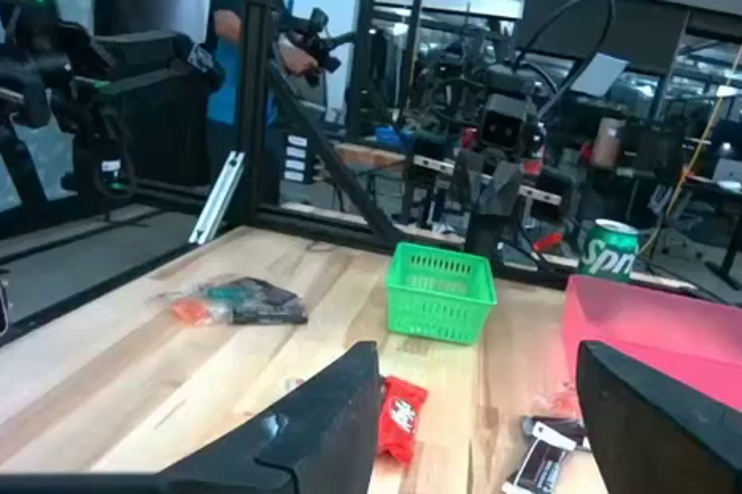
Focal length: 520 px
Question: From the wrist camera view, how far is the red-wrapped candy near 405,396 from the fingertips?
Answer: 311 millimeters

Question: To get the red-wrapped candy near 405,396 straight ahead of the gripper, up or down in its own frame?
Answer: down

